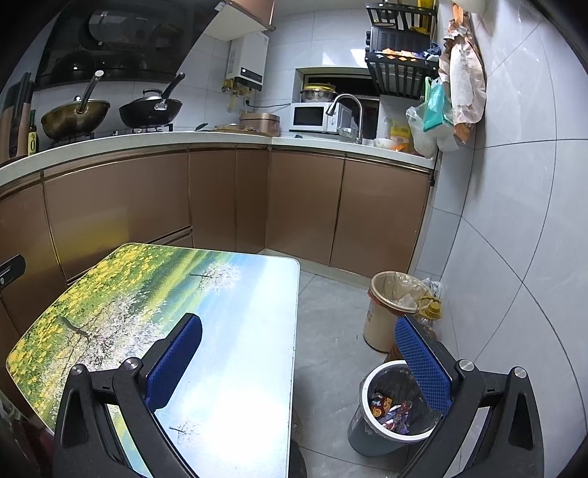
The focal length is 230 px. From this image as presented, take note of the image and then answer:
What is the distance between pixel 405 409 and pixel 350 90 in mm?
2165

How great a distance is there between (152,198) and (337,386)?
3.073ft

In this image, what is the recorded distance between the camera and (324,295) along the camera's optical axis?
4.034 ft

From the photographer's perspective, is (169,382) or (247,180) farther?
(247,180)

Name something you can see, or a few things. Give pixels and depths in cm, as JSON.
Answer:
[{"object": "counter", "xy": [235, 331], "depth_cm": 35.4}, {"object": "grey bin", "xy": [397, 411], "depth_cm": 48.4}, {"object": "cream bin", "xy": [395, 309], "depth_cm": 74.0}, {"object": "oil bottle", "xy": [432, 307], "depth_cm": 61.7}]

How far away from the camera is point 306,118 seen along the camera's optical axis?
1.566 meters

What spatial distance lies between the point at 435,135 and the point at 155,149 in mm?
1035

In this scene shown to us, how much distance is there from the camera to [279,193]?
1315 mm

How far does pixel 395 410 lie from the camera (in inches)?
19.29

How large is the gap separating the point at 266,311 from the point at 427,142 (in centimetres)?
88.2

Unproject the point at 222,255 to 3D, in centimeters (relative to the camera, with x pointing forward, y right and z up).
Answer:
(58.5, -20.3, -1.5)

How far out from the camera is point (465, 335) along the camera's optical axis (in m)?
0.488

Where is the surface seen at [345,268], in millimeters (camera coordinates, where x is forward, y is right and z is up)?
(1306, 279, -107)

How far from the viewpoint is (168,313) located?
363 millimetres

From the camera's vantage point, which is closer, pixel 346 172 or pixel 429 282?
pixel 429 282

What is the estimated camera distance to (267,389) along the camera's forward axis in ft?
0.850

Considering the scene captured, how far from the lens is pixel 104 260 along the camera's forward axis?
1.593 feet

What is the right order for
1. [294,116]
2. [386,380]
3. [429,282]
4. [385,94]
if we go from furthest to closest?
[294,116] → [385,94] → [429,282] → [386,380]
